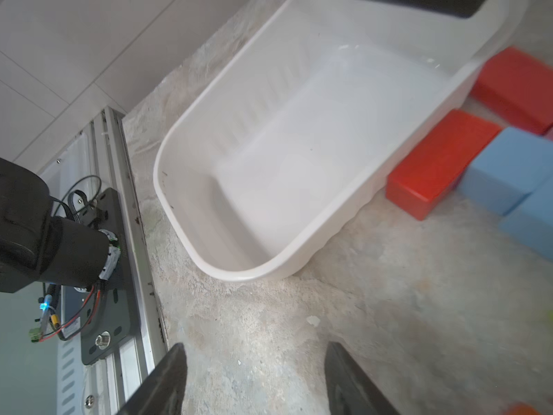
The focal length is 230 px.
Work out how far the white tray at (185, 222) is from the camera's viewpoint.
6.7 inches or so.

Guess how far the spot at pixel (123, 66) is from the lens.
Estimated at 16.7 inches.

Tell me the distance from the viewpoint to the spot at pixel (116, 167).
I'd say 13.6 inches.

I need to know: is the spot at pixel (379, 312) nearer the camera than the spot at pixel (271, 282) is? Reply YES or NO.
YES.

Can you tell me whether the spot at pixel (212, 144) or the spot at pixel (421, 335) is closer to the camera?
The spot at pixel (421, 335) is in front.

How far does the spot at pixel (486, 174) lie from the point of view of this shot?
It's about 5.7 inches away.

